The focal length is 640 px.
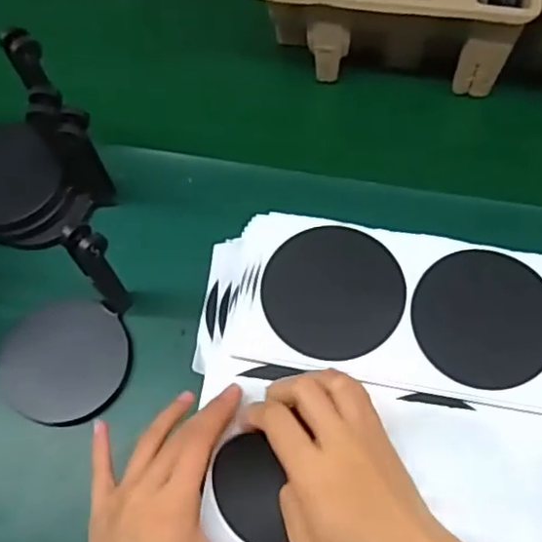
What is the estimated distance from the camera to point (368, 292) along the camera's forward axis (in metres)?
0.43

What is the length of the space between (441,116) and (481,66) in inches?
2.55

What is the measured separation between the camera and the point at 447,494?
38.8 centimetres

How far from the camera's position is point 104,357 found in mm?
497

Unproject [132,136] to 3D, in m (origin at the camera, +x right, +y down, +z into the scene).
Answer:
(-0.230, -0.221, 1.087)

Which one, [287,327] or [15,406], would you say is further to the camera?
[15,406]

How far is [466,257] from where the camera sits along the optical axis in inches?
17.25

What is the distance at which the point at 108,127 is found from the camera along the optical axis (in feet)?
3.56

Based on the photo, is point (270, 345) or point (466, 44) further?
point (466, 44)

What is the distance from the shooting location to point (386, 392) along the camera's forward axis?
16.20 inches

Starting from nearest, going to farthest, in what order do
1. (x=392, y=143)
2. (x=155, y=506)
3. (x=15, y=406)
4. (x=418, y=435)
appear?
(x=155, y=506) → (x=418, y=435) → (x=15, y=406) → (x=392, y=143)

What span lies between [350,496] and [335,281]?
0.15 m

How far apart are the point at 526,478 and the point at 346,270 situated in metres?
0.17

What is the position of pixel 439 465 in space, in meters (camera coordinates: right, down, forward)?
(0.105, 0.122, 0.394)

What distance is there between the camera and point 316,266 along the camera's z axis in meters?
0.44

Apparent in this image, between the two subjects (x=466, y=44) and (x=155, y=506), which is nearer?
(x=155, y=506)

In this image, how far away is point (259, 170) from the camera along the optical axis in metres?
0.56

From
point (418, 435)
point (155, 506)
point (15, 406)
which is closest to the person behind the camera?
point (155, 506)

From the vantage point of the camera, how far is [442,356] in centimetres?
40.7

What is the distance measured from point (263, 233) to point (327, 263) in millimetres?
51

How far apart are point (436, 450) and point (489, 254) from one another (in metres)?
0.14

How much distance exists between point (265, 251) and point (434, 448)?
17.1 cm

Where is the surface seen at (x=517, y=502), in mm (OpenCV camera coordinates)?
(151, 142, 385)
